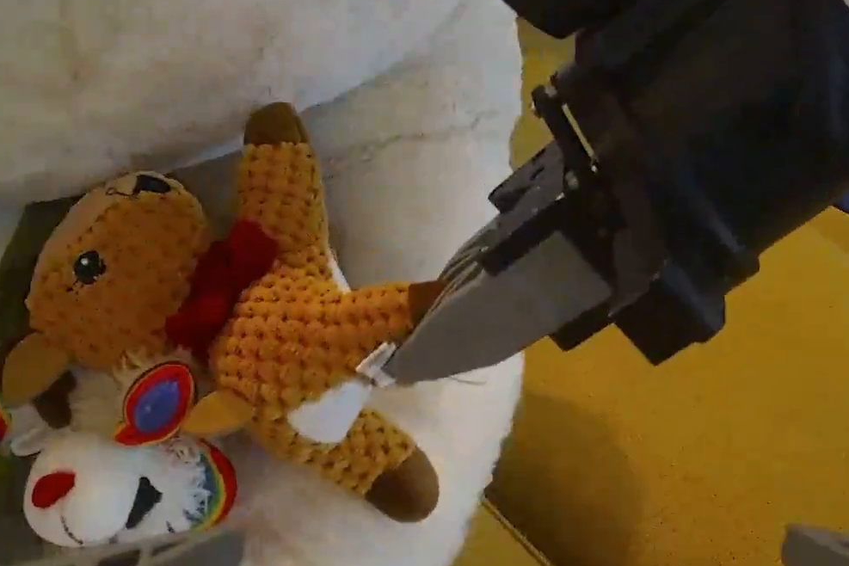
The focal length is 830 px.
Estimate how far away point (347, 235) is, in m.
0.395
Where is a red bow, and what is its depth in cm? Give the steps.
Location: (233, 258)
Edge pixels: (177, 345), (261, 227)
Span in pixels = sqrt((261 - 177)**2 + (345 - 227)**2) = 145 px
Actual span ~ 5.0 cm
Distance = focal length * actual span / span in pixels = 830 * 5.0 / 145 = 28.6 cm
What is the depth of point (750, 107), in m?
0.189
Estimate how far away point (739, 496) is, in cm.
52.9
